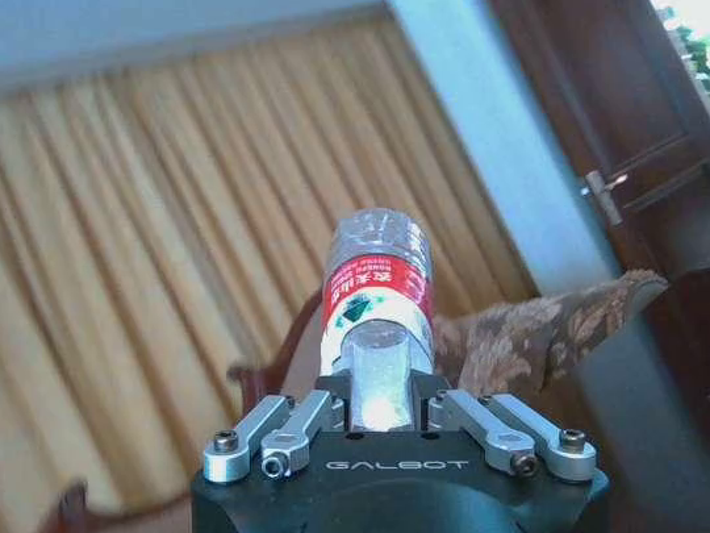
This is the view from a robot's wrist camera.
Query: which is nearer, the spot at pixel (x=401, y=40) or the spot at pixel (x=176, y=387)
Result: the spot at pixel (x=176, y=387)
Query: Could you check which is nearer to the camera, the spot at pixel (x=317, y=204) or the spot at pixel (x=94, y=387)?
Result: the spot at pixel (x=94, y=387)
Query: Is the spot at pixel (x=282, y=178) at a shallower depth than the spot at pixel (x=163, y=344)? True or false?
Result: false
